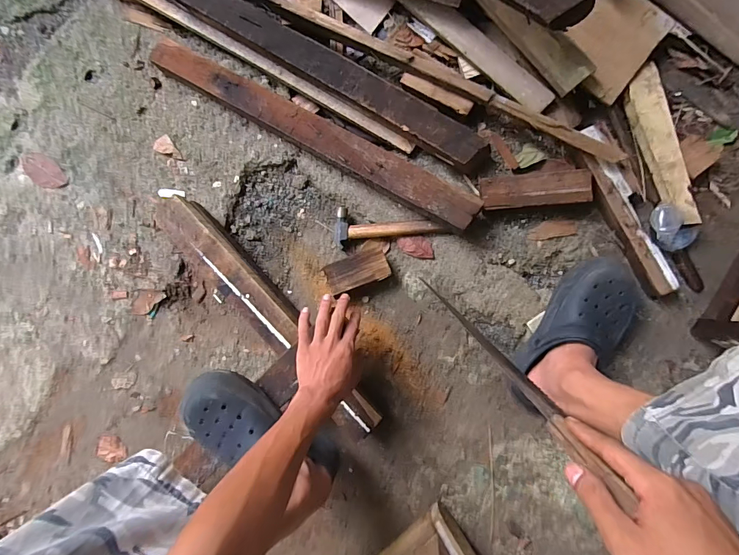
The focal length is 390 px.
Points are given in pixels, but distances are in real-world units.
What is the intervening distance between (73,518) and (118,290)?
0.57m

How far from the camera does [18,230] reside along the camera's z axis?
0.85m

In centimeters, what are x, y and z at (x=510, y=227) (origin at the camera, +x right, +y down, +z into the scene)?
(25.5, -9.2, 72.4)

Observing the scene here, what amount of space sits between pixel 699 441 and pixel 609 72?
0.58 meters

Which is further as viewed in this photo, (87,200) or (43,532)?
(87,200)

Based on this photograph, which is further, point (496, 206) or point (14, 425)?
point (14, 425)

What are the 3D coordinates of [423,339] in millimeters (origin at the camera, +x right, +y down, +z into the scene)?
(99, 115, 738)

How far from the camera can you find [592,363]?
59.5 cm

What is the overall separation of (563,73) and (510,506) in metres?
0.73

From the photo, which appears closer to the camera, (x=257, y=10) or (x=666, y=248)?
(x=666, y=248)

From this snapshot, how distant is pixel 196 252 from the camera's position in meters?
0.71

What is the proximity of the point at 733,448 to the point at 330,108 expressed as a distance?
751 millimetres

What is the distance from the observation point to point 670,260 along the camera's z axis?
0.67 meters

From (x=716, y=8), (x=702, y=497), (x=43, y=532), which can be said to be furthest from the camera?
(x=716, y=8)

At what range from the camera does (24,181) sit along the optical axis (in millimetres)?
861

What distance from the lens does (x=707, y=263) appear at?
0.68 metres

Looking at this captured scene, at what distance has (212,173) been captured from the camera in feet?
2.65

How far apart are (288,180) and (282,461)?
55.9 cm

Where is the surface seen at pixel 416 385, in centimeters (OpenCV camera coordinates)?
(8.6, 20.1, 73.5)

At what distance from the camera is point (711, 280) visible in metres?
0.67

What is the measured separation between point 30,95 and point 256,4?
606 mm

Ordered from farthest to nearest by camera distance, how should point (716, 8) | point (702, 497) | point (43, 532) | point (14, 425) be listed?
point (14, 425) > point (716, 8) > point (43, 532) > point (702, 497)

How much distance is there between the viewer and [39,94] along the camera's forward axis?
2.895 ft
